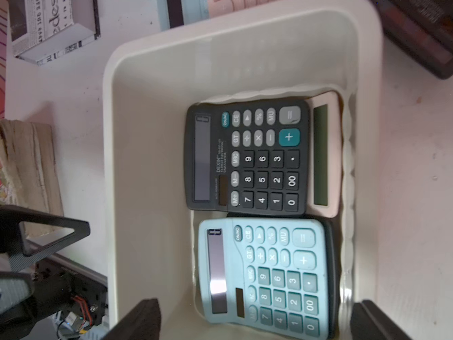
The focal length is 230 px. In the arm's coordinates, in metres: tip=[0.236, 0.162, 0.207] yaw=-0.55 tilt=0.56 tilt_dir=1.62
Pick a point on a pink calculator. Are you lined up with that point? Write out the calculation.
Pink calculator: at (326, 157)
Spot straight below the gripper: (310, 235)
Gap right in the picture ≈ 0.015 m
Gap up in the picture ≈ 0.076 m
Picture right, in the arm's axes = (cos(yaw), sin(yaw)) = (cos(-0.55), sin(-0.55)) = (0.853, -0.523)
Picture up, in the arm's axes = (-sin(yaw), cos(yaw)) = (0.523, 0.853)
Move = gap right × picture right + gap up × picture up = 0.015 × (0.853, -0.523) + 0.076 × (0.523, 0.853) = (0.053, 0.057) m
Target = tip + move = (0.236, 0.162) + (0.053, 0.057) = (0.289, 0.219) m
Length of the move = √(0.053² + 0.057²) = 0.078 m
Lined up (within 0.02 m)? 0.078 ≥ 0.02, so no
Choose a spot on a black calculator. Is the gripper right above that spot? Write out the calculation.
Black calculator: at (248, 158)
Spot straight below the gripper: (310, 235)
Gap right in the picture ≈ -0.069 m
Gap up in the picture ≈ 0.076 m
Picture right, in the arm's axes = (cos(yaw), sin(yaw)) = (cos(-0.55), sin(-0.55)) = (0.853, -0.523)
Picture up, in the arm's axes = (-sin(yaw), cos(yaw)) = (0.523, 0.853)
Move = gap right × picture right + gap up × picture up = -0.069 × (0.853, -0.523) + 0.076 × (0.523, 0.853) = (-0.019, 0.101) m
Target = tip + move = (0.236, 0.162) + (-0.019, 0.101) = (0.217, 0.263) m
Length of the move = √((-0.019)² + 0.101²) = 0.103 m
Lined up (within 0.02 m)? 0.103 ≥ 0.02, so no
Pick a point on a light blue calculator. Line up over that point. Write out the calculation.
Light blue calculator: at (265, 280)
Spot straight below the gripper: (310, 235)
Gap right in the picture ≈ -0.049 m
Gap up in the picture ≈ -0.051 m
Picture right, in the arm's axes = (cos(yaw), sin(yaw)) = (cos(-0.55), sin(-0.55)) = (0.853, -0.523)
Picture up, in the arm's axes = (-sin(yaw), cos(yaw)) = (0.523, 0.853)
Move = gap right × picture right + gap up × picture up = -0.049 × (0.853, -0.523) + (-0.051) × (0.523, 0.853) = (-0.068, -0.018) m
Target = tip + move = (0.236, 0.162) + (-0.068, -0.018) = (0.168, 0.144) m
Length of the move = √((-0.068)² + (-0.018)²) = 0.070 m
Lined up before moving (within 0.02 m)? 0.070 ≥ 0.02, so no
